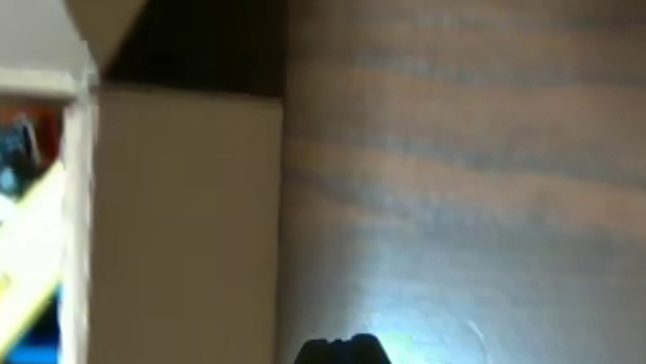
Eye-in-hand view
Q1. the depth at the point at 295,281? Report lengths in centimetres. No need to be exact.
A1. About 22cm

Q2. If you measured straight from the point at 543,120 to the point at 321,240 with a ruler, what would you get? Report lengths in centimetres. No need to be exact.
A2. About 8cm

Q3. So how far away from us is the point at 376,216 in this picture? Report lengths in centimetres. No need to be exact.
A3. About 21cm

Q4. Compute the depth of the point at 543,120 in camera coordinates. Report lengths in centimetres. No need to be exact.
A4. About 19cm

